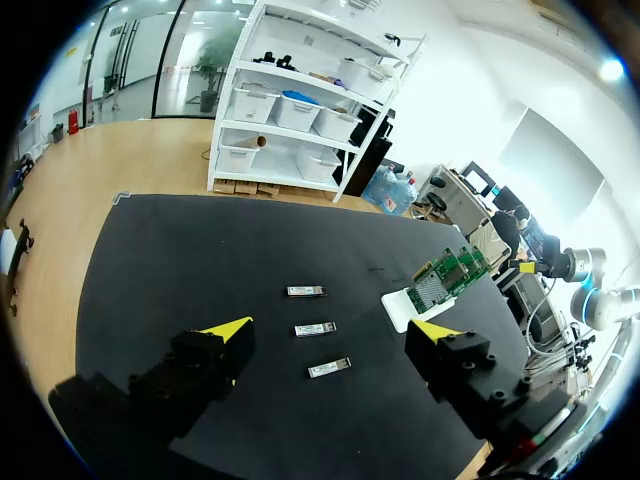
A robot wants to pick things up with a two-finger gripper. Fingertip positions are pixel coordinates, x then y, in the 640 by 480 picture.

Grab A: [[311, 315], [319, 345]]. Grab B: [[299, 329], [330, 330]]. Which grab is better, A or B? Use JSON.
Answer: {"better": "A", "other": "too_narrow"}

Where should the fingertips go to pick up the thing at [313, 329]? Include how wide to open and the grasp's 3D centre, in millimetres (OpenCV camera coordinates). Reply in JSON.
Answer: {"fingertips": [[311, 319], [317, 341]], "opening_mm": 35, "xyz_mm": [-22, 122, 281]}

